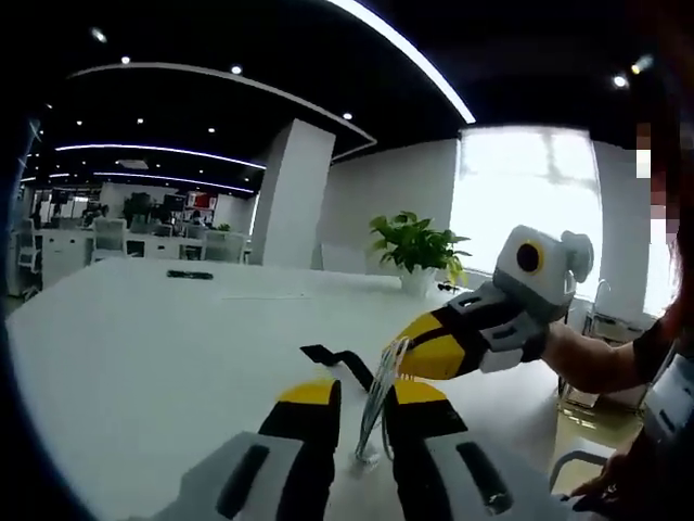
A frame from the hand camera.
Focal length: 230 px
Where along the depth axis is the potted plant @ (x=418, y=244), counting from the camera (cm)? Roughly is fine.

89 cm.

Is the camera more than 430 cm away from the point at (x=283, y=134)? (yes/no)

No.

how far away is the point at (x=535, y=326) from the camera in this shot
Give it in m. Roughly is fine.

0.14 m.

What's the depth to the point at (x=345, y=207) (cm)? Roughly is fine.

377 cm.

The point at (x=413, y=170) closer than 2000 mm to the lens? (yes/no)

No.

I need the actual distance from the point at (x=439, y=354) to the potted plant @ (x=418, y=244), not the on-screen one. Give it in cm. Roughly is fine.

80 cm.

